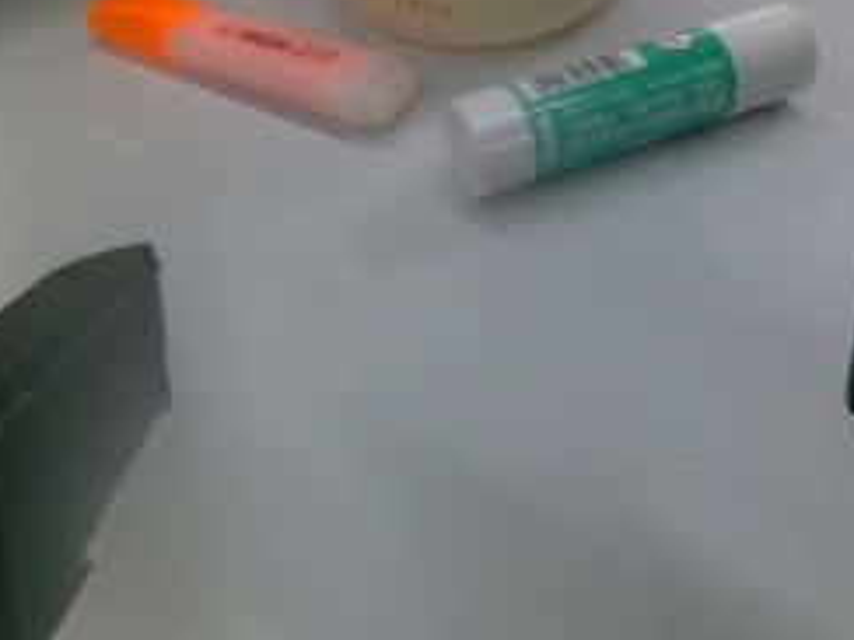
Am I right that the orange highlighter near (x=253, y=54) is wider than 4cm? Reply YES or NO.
NO
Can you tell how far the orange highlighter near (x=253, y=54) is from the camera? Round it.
22cm
